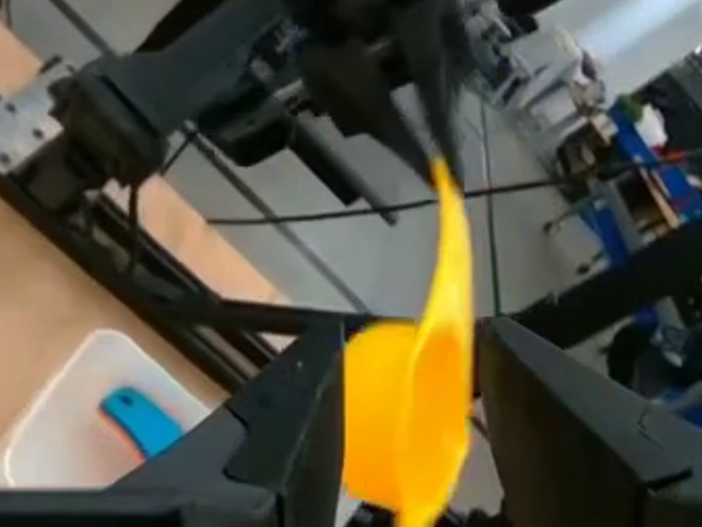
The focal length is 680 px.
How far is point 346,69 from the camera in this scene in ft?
0.932

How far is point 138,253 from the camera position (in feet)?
1.995

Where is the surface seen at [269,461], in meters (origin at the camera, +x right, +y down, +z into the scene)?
(-0.007, 0.018, 0.061)

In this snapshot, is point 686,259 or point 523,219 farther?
point 523,219

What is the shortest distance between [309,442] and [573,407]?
0.028 m

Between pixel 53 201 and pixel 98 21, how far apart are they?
1.982 metres

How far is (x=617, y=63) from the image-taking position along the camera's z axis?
4826 mm

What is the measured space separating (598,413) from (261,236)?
7.677ft

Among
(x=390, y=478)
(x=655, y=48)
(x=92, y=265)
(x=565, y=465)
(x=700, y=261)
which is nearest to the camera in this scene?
(x=565, y=465)

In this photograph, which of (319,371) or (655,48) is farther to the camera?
(655,48)

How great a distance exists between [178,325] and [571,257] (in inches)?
208.45

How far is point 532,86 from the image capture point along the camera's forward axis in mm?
4855

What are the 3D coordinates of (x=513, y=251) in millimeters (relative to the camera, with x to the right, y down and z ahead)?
(1074, -86, 4457)

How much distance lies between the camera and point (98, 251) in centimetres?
57.5

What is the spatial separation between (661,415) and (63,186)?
0.555 meters

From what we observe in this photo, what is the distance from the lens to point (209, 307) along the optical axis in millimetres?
594

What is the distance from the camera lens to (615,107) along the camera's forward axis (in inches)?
189.78

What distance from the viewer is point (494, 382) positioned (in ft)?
0.305

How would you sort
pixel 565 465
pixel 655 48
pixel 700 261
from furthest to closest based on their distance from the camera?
pixel 655 48
pixel 700 261
pixel 565 465

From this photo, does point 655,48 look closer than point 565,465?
No

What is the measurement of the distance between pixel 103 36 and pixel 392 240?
1.596 meters

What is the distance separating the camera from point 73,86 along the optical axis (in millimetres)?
504

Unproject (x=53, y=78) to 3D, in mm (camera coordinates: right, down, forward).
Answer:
(-282, -176, 628)
